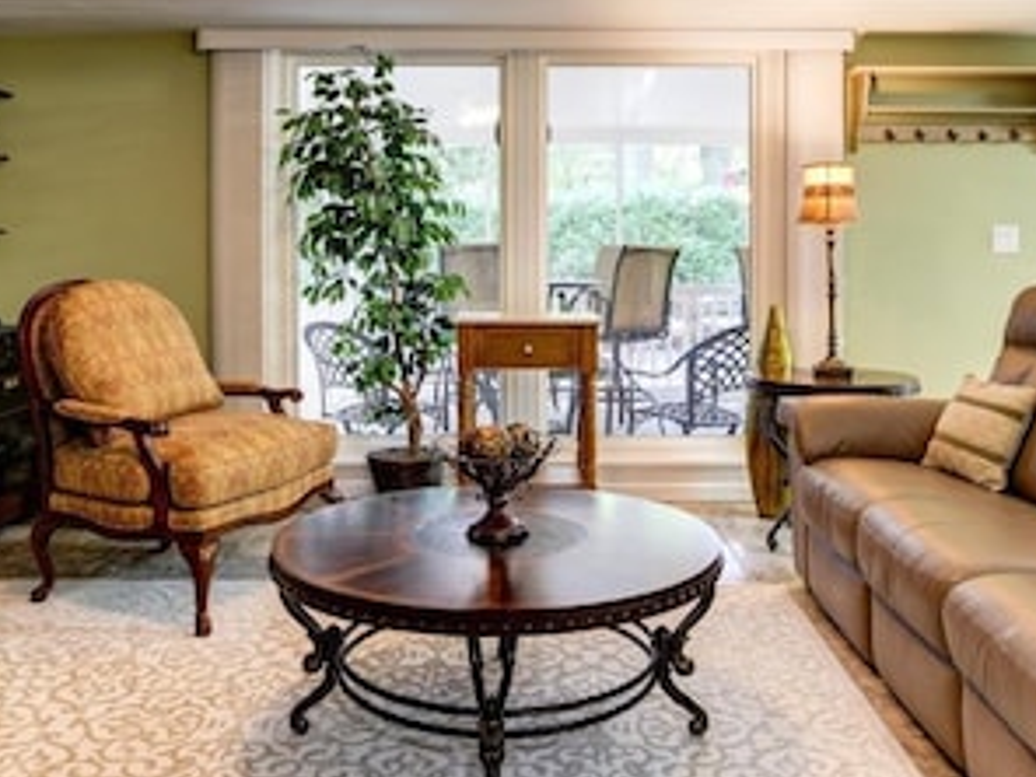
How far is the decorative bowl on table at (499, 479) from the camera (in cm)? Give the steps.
Edge pixels: (505, 424), (505, 549)
Actual span ≈ 29.6 cm
Apparent span = 549 − 424 = 125 px
Focal length ≈ 990 px
Depth = focal length × actual span / apparent span = 990 × 29.6 / 125 = 234.4 cm
